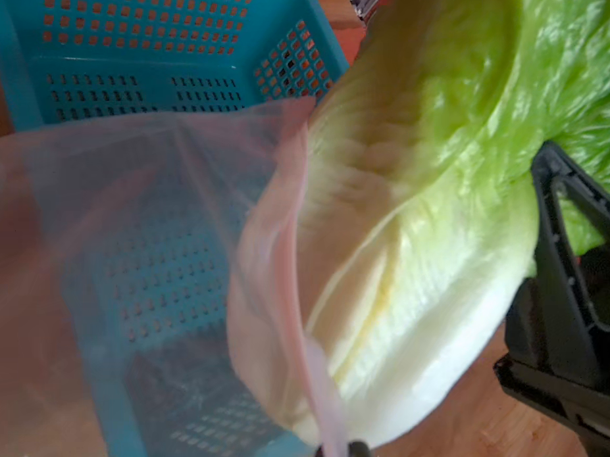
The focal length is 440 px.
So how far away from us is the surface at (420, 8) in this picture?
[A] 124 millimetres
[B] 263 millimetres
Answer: [A] 124 millimetres
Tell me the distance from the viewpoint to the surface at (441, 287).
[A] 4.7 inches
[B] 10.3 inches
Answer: [A] 4.7 inches
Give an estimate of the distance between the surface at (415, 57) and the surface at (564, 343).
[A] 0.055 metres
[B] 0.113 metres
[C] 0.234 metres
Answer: [B] 0.113 metres
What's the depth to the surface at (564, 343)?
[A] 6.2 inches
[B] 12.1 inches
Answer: [A] 6.2 inches
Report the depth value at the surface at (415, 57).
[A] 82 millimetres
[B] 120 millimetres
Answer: [B] 120 millimetres
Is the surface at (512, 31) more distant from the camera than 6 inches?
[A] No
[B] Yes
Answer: [A] No
